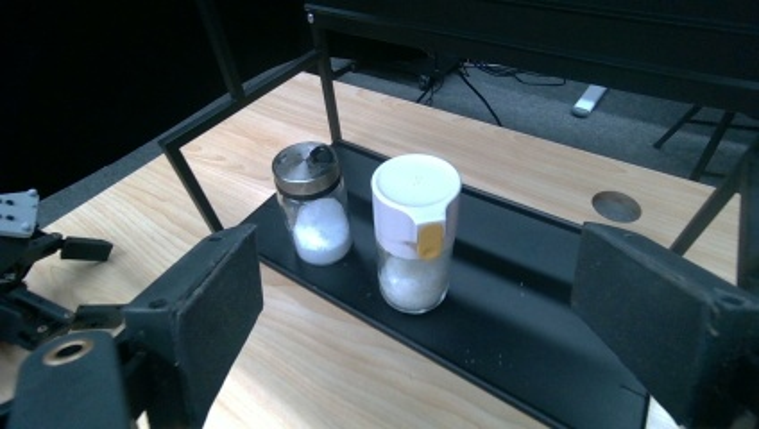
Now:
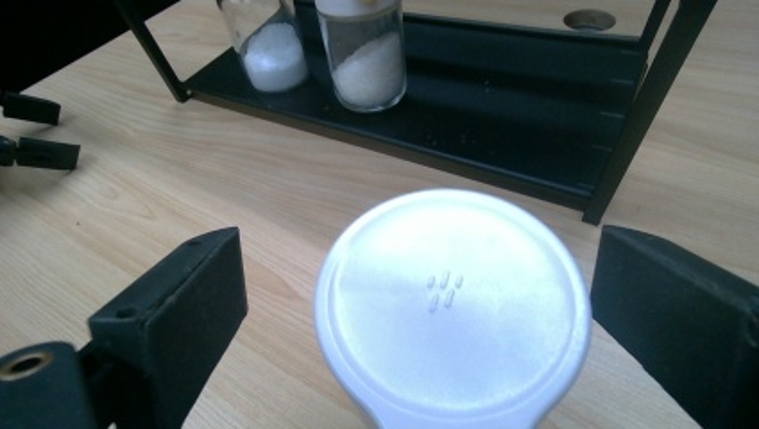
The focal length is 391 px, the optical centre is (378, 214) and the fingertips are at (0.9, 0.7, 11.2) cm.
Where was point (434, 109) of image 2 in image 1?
[472, 314]
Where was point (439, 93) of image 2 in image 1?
[477, 293]
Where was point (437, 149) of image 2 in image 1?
[474, 371]
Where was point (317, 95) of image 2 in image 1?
[361, 278]
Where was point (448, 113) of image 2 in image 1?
[485, 321]
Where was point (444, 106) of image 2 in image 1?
[482, 311]
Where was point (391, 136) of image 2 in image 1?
[429, 347]
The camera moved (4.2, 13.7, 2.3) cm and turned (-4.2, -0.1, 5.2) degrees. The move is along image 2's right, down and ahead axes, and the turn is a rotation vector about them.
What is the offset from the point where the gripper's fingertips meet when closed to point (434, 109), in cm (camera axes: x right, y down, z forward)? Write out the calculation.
Match in image 1: (472, 314)
Lens distortion: small
Corrected for the turn = (472, 314) rotated by (4.2, 0.1, -5.2) degrees = (479, 275)
Parallax in y = 275 − 109 = 166 px
Pixels from centre = 275 − 214 = 61 px
Depth = (focal length × move down − pixels from centre × move ahead) / parallax = (391 × 13.7 − 61 × 2.3) / 166 = (5356.7 − 140.3) / 166 = 5216.4 / 166 = 31.4 cm
Right of the camera = (x − centre x) × depth / focal length = (434 − 378) × 31.4 / 391 = 4.5 cm
Down from the camera = (y − centre y) × depth / focal length = (109 − 214) × 31.4 / 391 = -8.4 cm
Offset = (right, down, depth) − fingertips = (4.5, -8.4, 31.4) − (0.9, 0.7, 11.2) = (3.6, -9.1, 20.2) cm
Would closing now pinch that exact spot? no
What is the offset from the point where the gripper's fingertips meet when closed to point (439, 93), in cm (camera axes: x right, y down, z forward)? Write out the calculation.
Match in image 1: (477, 293)
Lens distortion: small
Corrected for the turn = (477, 293) rotated by (4.2, 0.1, -5.2) degrees = (482, 254)
Parallax in y = 254 − 93 = 161 px
Pixels from centre = 254 − 214 = 40 px
Depth = (focal length × move down − pixels from centre × move ahead) / parallax = (391 × 13.7 − 40 × 2.3) / 161 = (5356.7 − 92) / 161 = 5264.7 / 161 = 32.7 cm
Right of the camera = (x − centre x) × depth / focal length = (439 − 378) × 32.7 / 391 = 5.1 cm
Down from the camera = (y − centre y) × depth / focal length = (93 − 214) × 32.7 / 391 = -10.1 cm
Offset = (right, down, depth) − fingertips = (5.1, -10.1, 32.7) − (0.9, 0.7, 11.2) = (4.2, -10.8, 21.5) cm
Would closing now pinch that exact spot? no
